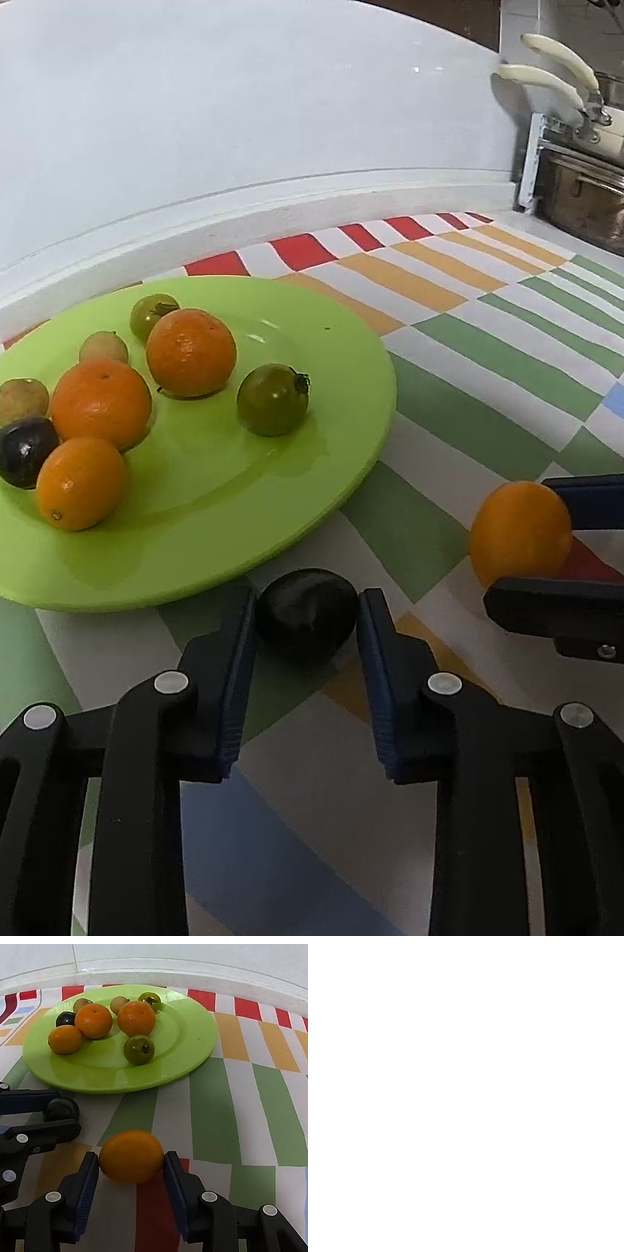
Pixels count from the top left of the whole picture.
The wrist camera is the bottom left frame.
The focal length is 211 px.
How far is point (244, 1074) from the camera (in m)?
0.185
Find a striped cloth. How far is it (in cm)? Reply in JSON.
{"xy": [247, 1084], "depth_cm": 17.7}
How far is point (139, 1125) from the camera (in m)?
0.158
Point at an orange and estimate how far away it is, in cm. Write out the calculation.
Position in the image: (132, 1157)
Opposite edges: (98, 1156), (164, 1156)
Apparent span = 164 - 98 = 66 px
Physical span ≈ 3.6 cm
Depth = focal length * physical span / apparent span = 211 * 3.6 / 66 = 11.5 cm
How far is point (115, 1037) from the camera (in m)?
0.226
